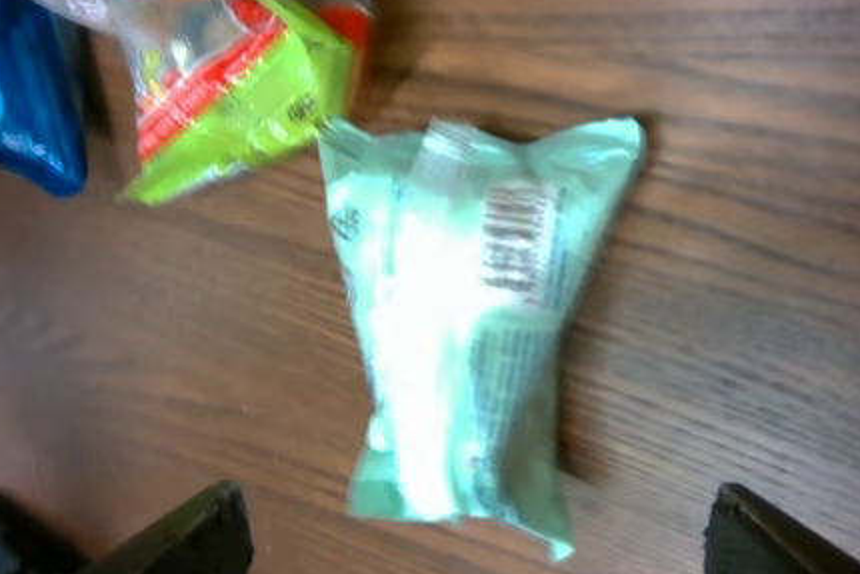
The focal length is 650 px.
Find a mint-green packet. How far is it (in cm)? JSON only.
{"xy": [469, 213], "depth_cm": 15.2}
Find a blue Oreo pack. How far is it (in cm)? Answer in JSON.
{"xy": [7, 39], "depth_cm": 23.6}
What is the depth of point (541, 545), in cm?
22.3
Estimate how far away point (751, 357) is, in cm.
16.3
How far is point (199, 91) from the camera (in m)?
0.19
